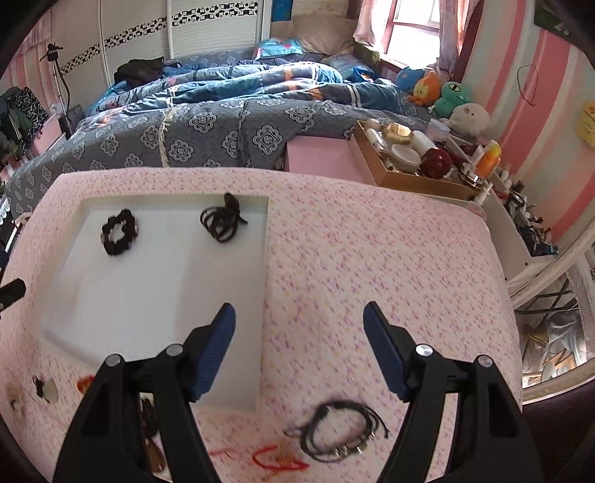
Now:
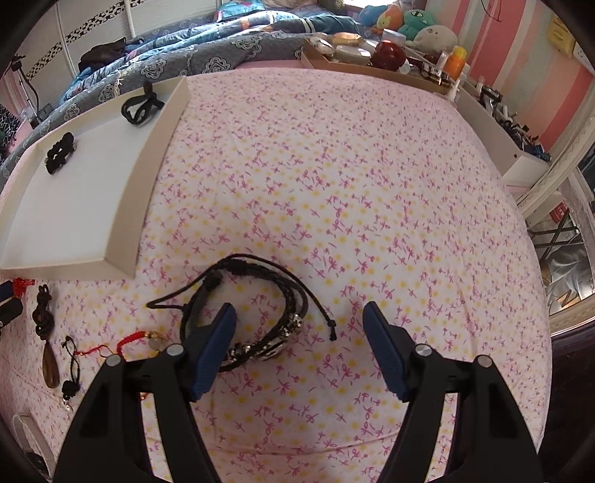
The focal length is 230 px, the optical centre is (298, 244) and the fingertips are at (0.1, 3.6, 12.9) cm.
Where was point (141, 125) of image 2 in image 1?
[225, 244]
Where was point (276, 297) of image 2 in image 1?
[359, 419]
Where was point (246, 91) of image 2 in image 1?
[325, 221]
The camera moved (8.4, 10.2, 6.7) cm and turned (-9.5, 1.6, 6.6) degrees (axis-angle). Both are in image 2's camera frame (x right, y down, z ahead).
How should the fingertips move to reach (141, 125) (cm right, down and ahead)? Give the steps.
Same point in image 1: (225, 244)
Lens distortion: too large to triangulate
Estimated depth ≈ 19.5 cm
Right of the camera ≈ -18.4 cm
Down from the camera ≈ -13.9 cm
From the fingertips = (right, down, depth) - fingertips = (-18.4, -13.9, 19.5) - (0.1, 3.6, 12.9) = (-18.5, -17.5, 6.6) cm
Between the fingers? no
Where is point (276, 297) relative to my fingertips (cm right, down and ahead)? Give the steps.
Same point in image 1: (359, 419)
Lens distortion: too large to triangulate
Estimated depth ≈ 13.0 cm
Right of the camera = (x - centre x) * depth / focal length = (276 - 298) * 13.0 / 230 = -1.2 cm
Down from the camera = (y - centre y) * depth / focal length = (297 - 244) * 13.0 / 230 = 3.0 cm
From the fingertips = (right, down, depth) - fingertips = (-1.2, 3.0, 13.0) - (0.1, 3.6, 12.9) = (-1.3, -0.6, 0.1) cm
Between the fingers? yes
